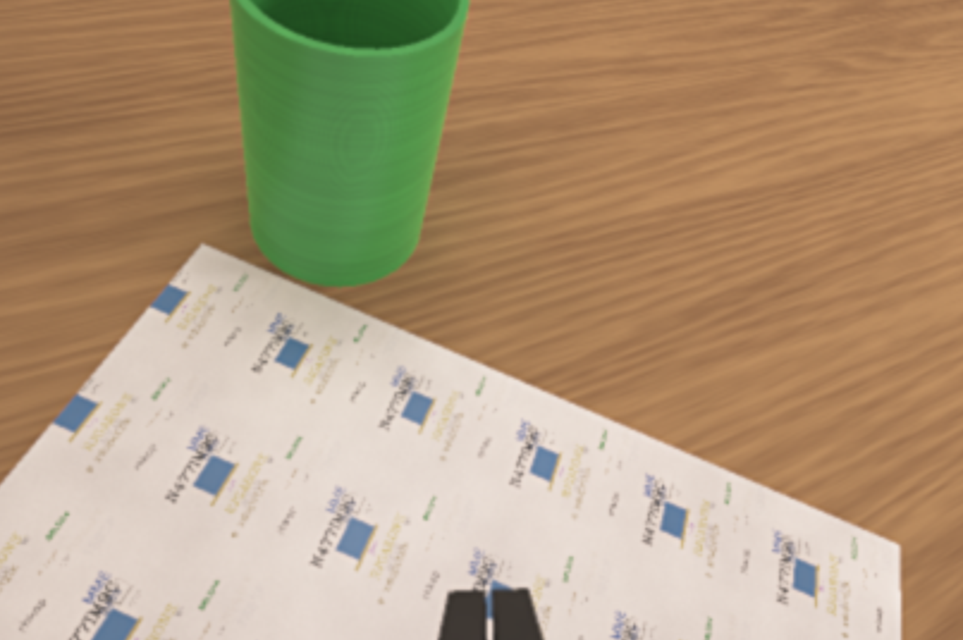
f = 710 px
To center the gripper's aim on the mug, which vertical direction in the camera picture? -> Up
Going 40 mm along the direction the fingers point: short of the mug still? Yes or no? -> Yes
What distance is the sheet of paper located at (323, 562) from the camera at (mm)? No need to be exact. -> 225 mm
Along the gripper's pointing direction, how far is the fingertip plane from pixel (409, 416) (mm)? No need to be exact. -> 93 mm
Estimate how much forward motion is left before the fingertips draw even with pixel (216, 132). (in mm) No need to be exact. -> 163 mm
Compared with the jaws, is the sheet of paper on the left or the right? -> Left
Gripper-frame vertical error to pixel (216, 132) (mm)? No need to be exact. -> 138 mm up
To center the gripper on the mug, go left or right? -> Left
